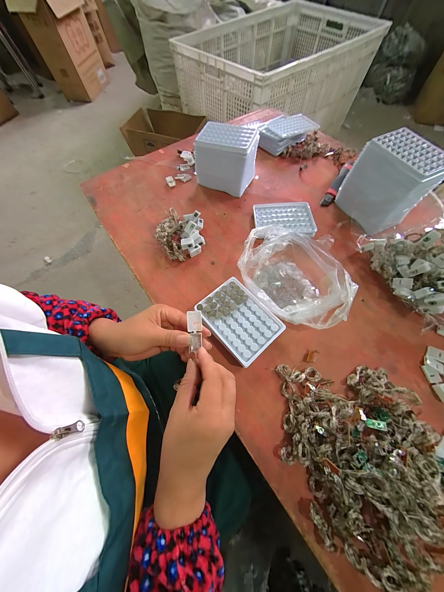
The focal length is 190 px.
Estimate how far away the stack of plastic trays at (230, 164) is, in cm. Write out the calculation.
Edges: (229, 123), (229, 194)
Actual span parallel to the image plane ≈ 17.6 cm
Span in the image = 194 - 123 = 71 px
Depth = focal length × actual span / span in the image = 190 × 17.6 / 71 = 47.1 cm
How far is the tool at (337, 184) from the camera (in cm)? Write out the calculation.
Edges: (350, 162), (324, 206)
Actual span parallel to the image plane ≈ 13.3 cm
Span in the image = √((350 - 324)² + (206 - 162)²) = 51 px
Depth = focal length × actual span / span in the image = 190 × 13.3 / 51 = 49.5 cm
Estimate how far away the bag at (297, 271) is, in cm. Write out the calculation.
Edges: (244, 284), (356, 284)
Actual span parallel to the image plane ≈ 20.9 cm
Span in the image = 356 - 244 = 112 px
Depth = focal length × actual span / span in the image = 190 × 20.9 / 112 = 35.5 cm
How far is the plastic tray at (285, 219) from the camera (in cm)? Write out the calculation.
Edges: (252, 210), (314, 220)
Actual span parallel to the image plane ≈ 14.4 cm
Span in the image = √((314 - 252)² + (220 - 210)²) = 63 px
Depth = focal length × actual span / span in the image = 190 × 14.4 / 63 = 43.4 cm
